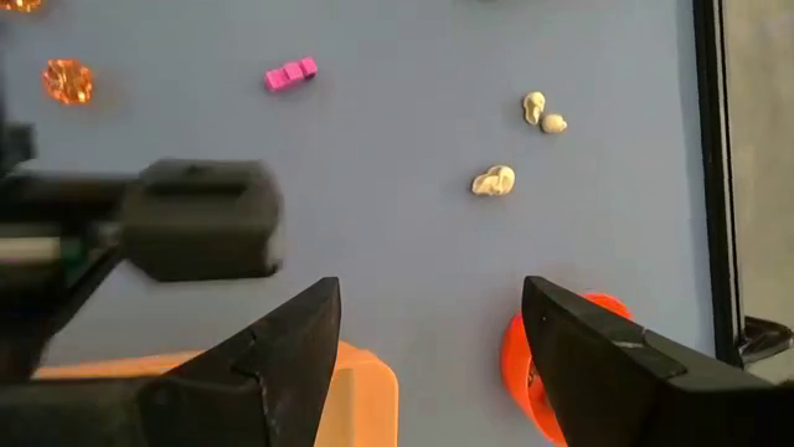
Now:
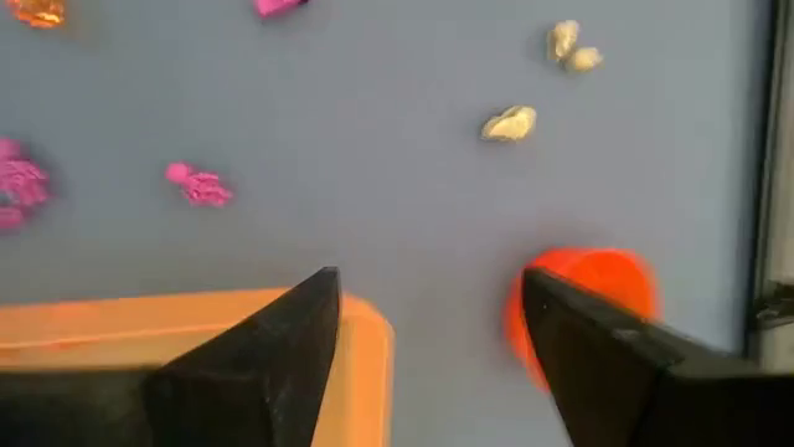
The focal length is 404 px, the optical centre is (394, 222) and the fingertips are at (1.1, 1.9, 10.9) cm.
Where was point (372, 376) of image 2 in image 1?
[381, 427]
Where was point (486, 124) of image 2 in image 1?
[474, 181]
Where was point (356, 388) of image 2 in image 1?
[363, 440]
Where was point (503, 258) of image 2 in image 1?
[493, 306]
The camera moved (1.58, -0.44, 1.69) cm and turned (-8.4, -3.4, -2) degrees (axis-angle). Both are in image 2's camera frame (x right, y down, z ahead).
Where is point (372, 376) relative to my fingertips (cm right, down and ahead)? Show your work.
In image 1: (381, 427)
Lens distortion: small
With the camera's turn undone = (381, 427) rotated by (8.4, 3.4, 2) degrees = (399, 357)
Parallax in x = 399 − 372 = 27 px
Pixels from centre = 399 − 394 = 5 px
Depth = (focal length × move right − pixels from centre × move ahead) ÷ parallax = (404 × 1.58 − 5 × 1.69) ÷ 27 = (638.32 − 8.45) ÷ 27 = 629.87 ÷ 27 = 23.3 cm
Right of the camera = (x − centre x) × depth ÷ focal length = (372 − 394) × 23.3 ÷ 404 = -1.3 cm
Down from the camera = (y − centre y) × depth ÷ focal length = (376 − 222) × 23.3 ÷ 404 = 8.9 cm
Offset = (right, down, depth) − fingertips = (-1.3, 8.9, 23.3) − (1.1, 1.9, 10.9) = (-2.4, 7.0, 12.4) cm
Between the fingers? no
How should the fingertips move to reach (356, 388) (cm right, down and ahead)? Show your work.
In image 1: (363, 440)
Lens distortion: small
With the camera's turn undone = (363, 440) rotated by (8.4, 3.4, 2) degrees = (382, 367)
Parallax in x = 382 − 356 = 26 px
Pixels from centre = 382 − 394 = -12 px
Depth = (focal length × move right − pixels from centre × move ahead) ÷ parallax = (404 × 1.58 − (-12) × 1.69) ÷ 26 = (638.32 − (-20.28)) ÷ 26 = 658.6 ÷ 26 = 25.3 cm
Right of the camera = (x − centre x) × depth ÷ focal length = (356 − 394) × 25.3 ÷ 404 = -2.4 cm
Down from the camera = (y − centre y) × depth ÷ focal length = (388 − 222) × 25.3 ÷ 404 = 10.4 cm
Offset = (right, down, depth) − fingertips = (-2.4, 10.4, 25.3) − (1.1, 1.9, 10.9) = (-3.5, 8.5, 14.4) cm
Between the fingers? no
